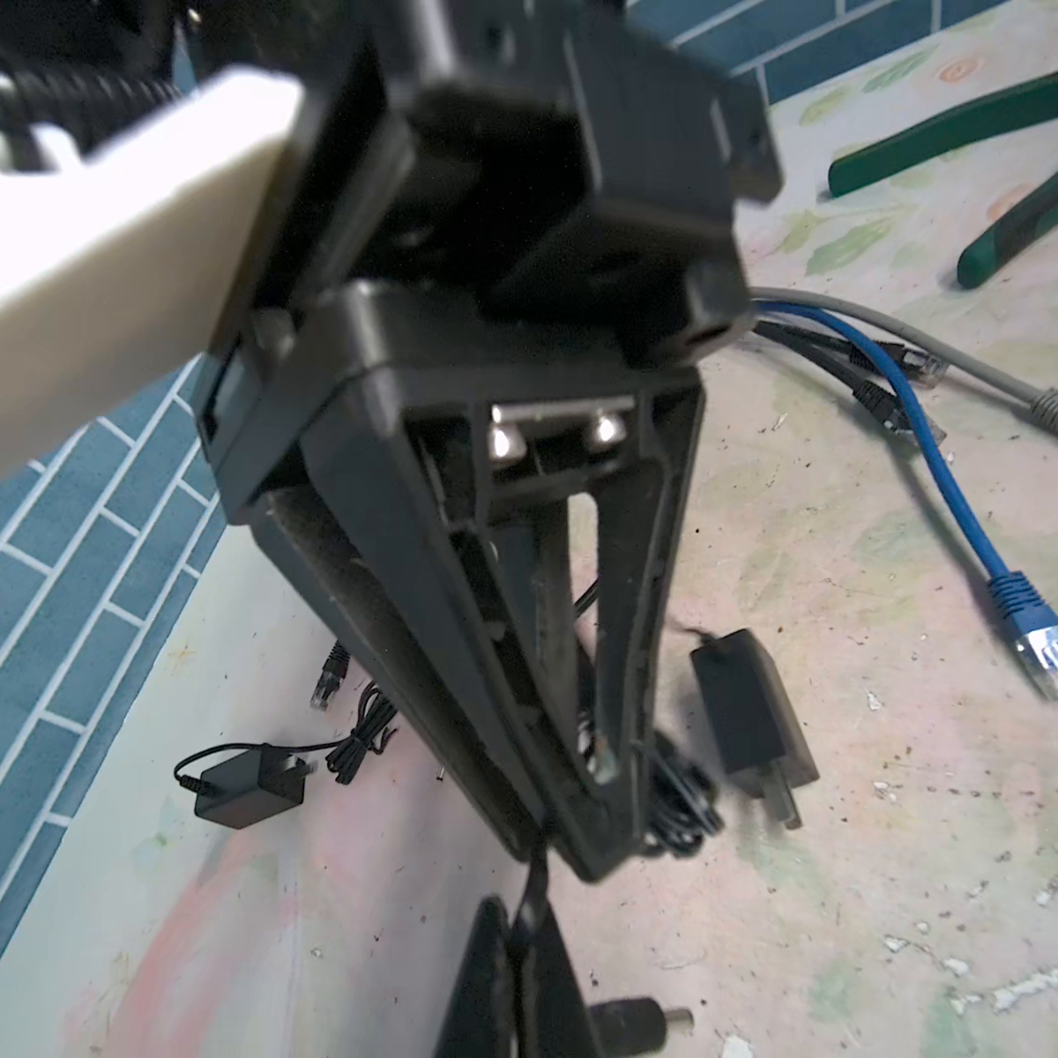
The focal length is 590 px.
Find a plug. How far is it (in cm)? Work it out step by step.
Position in the image: (753, 721)
Edge pixels: (717, 744), (795, 714)
Apparent size = √((795 - 717)² + (744 - 714)²) = 84 px
Actual size ≈ 3.0 cm
Distance = focal length · actual size / apparent size = 590 · 3.0 / 84 = 21.1 cm
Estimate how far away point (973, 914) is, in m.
0.187
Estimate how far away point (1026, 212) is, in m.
0.286
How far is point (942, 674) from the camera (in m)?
0.223
